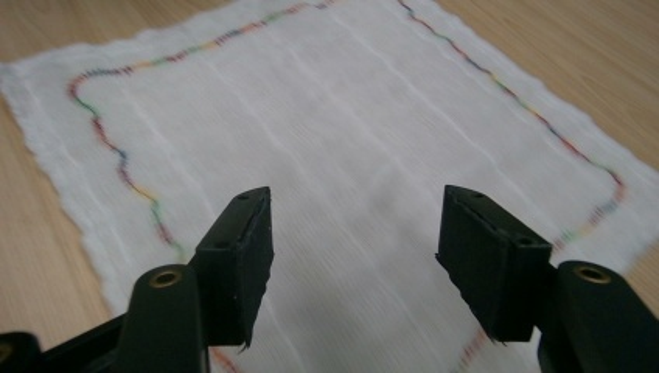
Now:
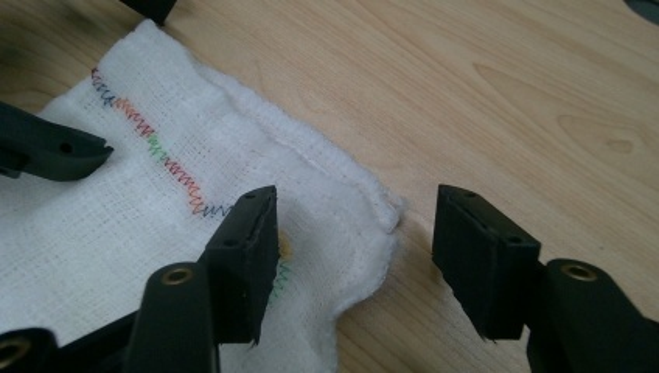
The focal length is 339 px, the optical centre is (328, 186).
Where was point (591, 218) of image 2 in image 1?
[653, 165]
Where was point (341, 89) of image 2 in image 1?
[515, 75]
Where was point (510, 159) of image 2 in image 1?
[609, 129]
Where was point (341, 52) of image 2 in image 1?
[513, 56]
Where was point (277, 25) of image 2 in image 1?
[475, 34]
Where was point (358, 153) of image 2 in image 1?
[528, 107]
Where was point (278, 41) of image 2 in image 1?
[477, 42]
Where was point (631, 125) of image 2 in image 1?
out of view
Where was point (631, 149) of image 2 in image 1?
out of view
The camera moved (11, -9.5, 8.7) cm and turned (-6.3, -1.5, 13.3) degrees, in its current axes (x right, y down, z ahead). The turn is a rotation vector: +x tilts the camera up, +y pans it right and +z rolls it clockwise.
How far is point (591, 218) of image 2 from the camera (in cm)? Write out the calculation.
In image 1: (653, 165)
Lens distortion: small
Corrected for the turn = (653, 165) rotated by (6.3, 1.5, -13.3) degrees = (660, 47)
Parallax in y = 47 - 218 = -171 px
Pixels from centre = 47 - 186 = -139 px
Depth = (focal length * move down - pixels from centre * move ahead) / parallax = (339 * (-9.5) - (-139) * 8.7) / (-171) = (-3220.5 - (-1209.3)) / (-171) = -2011.2 / (-171) = 11.8 cm
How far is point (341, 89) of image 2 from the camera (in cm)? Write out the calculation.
In image 1: (515, 75)
Lens distortion: small
Corrected for the turn = (515, 75) rotated by (6.3, 1.5, -13.3) degrees = (499, -14)
Parallax in x = 499 - 341 = 158 px
Pixels from centre = 499 - 328 = 171 px
Depth = (focal length * move right - pixels from centre * move ahead) / parallax = (339 * 11 - 171 * 8.7) / 158 = (3729 - 1487.7) / 158 = 2241.3 / 158 = 14.2 cm
